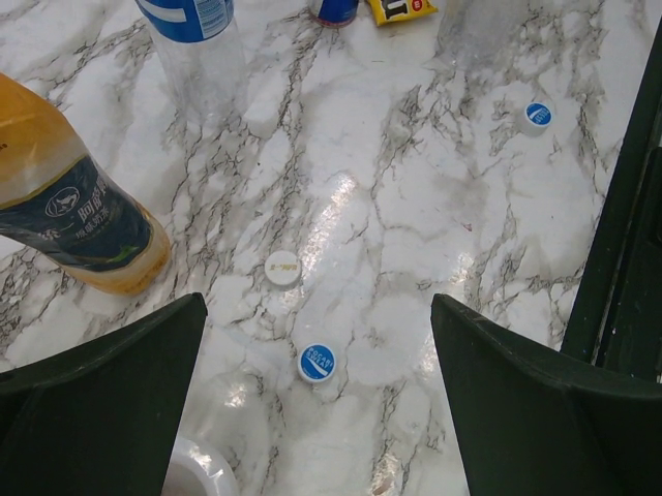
Q1. Suppose a fan blew on the white cap at (534, 119) from the side that faces away from the centre of the picture. Which way would it get pushed, left or right?
A1. left

Q2. If this picture were projected onto a screen, which side would the white cap at (534, 119) be on for the audience in front: left or right?
A2. right

